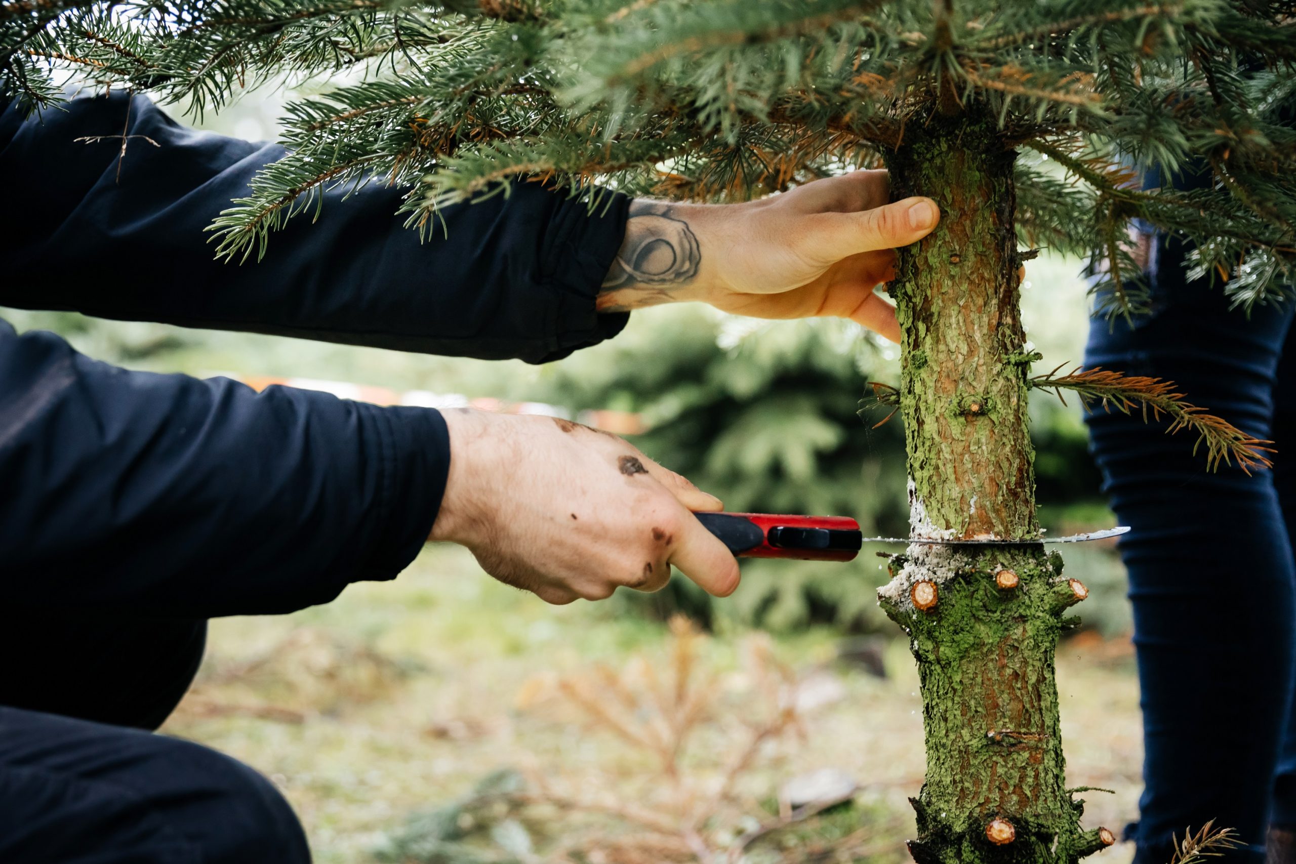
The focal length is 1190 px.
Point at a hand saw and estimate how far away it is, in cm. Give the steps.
Position in the image: (831, 536)
Opposite edges: (699, 521), (1123, 533)
Apparent size = sqrt((1123 - 699)^2 + (533 - 521)^2) = 424 px
Real size: about 24.8 cm
Distance from the camera = focal length * real size / apparent size = 1190 * 24.8 / 424 = 69.6 cm
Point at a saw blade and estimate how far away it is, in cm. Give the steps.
Position in the image: (1006, 543)
Opposite edges: (863, 540), (1128, 530)
Apparent size = sqrt((1128 - 863)^2 + (540 - 530)^2) = 265 px
Real size: about 15.4 cm
Distance from the camera = focal length * real size / apparent size = 1190 * 15.4 / 265 = 69.2 cm
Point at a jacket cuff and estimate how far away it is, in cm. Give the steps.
Position in the image: (582, 270)
Opposite edges: (567, 355), (600, 189)
Apparent size = sqrt((600 - 567)^2 + (355 - 189)^2) = 169 px
Real size: about 11.0 cm
Distance from the camera = focal length * real size / apparent size = 1190 * 11.0 / 169 = 77.5 cm
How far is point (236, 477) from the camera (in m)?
0.558
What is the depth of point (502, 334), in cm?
78.4
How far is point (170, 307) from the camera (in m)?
0.796
